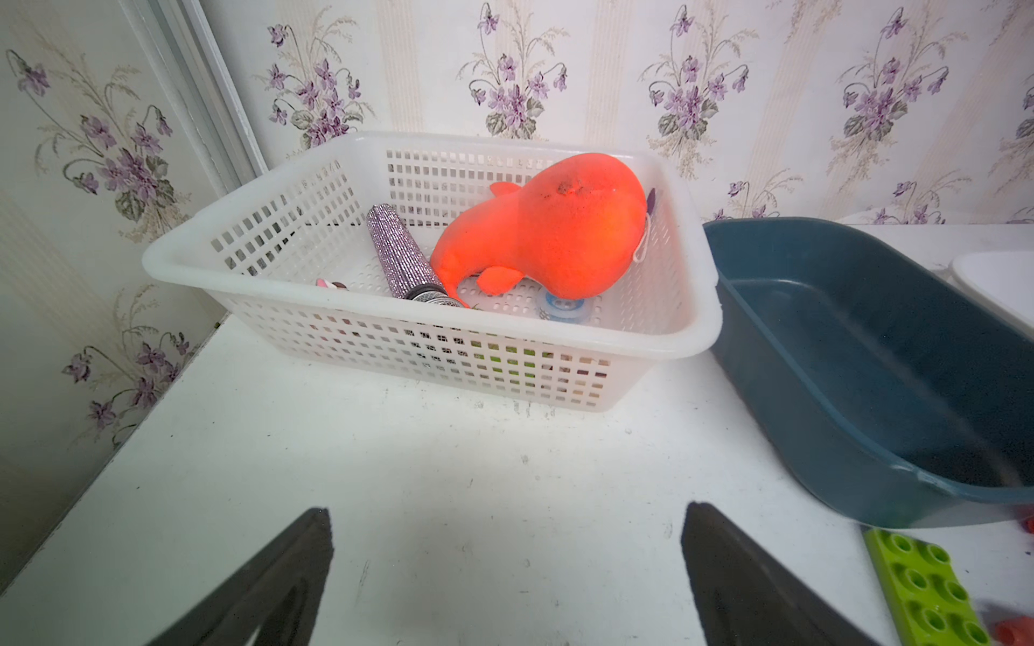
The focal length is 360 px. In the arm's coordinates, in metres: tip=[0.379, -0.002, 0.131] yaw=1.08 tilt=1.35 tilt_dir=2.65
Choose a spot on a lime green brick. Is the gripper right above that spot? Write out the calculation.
Lime green brick: at (928, 597)
Spot straight below the gripper: (519, 642)
Gap right in the picture ≈ 0.202 m
Gap up in the picture ≈ 0.013 m
Picture right, in the arm's axes = (cos(yaw), sin(yaw)) = (cos(1.08), sin(1.08)) = (0.471, 0.882)
Picture up, in the arm's axes = (-sin(yaw), cos(yaw)) = (-0.882, 0.471)
Move = gap right × picture right + gap up × picture up = 0.202 × (0.471, 0.882) + 0.013 × (-0.882, 0.471) = (0.084, 0.184) m
Target = tip + move = (0.379, -0.002) + (0.084, 0.184) = (0.463, 0.182) m
Length of the move = √(0.084² + 0.184²) = 0.202 m
Lined up (within 0.02 m)? 0.202 ≥ 0.02, so no
